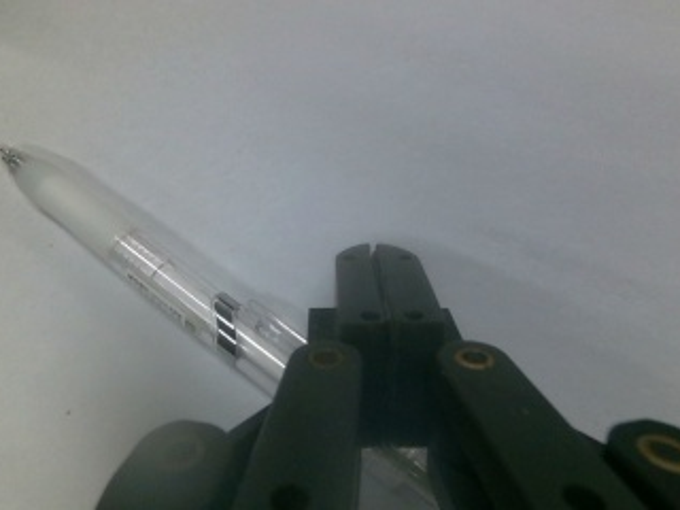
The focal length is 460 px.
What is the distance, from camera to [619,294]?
0.112 meters

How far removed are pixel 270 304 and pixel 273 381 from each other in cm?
2.6

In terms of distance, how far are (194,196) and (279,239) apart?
1.10 inches

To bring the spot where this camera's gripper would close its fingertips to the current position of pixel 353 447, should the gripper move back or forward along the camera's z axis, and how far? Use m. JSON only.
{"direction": "back", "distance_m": 0.059}

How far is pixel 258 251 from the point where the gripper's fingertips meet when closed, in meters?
0.031

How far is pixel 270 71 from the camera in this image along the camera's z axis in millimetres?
141

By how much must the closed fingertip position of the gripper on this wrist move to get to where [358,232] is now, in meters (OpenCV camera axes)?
(-0.002, -0.012, 0.009)

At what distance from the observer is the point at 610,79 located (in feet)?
0.435

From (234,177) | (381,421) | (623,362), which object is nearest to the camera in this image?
(381,421)

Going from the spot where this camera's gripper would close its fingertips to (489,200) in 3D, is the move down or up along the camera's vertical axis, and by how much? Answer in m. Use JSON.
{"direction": "up", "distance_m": 0.021}

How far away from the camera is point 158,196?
12.8cm

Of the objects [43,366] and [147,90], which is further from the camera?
[147,90]

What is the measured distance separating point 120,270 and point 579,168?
0.410ft

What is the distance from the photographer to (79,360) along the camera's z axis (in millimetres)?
114

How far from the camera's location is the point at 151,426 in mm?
108

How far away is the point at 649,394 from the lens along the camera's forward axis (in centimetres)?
10.4

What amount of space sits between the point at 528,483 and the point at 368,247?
7.7cm

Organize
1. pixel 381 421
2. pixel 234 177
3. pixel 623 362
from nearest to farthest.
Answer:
pixel 381 421 < pixel 623 362 < pixel 234 177

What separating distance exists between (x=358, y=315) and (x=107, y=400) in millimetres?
72

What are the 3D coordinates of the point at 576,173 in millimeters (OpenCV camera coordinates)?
(63, -22, 123)

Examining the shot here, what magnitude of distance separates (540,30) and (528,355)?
0.099 metres

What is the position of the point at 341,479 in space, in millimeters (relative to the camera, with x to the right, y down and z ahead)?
(0, 24, 49)

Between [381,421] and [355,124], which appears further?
[355,124]

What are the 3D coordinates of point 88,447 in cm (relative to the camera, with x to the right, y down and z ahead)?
(-5.9, 4.5, 10.7)

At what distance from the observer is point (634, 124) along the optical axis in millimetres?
127

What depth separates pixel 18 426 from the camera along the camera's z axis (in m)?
0.110

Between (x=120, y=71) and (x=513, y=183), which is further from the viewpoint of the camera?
(x=120, y=71)
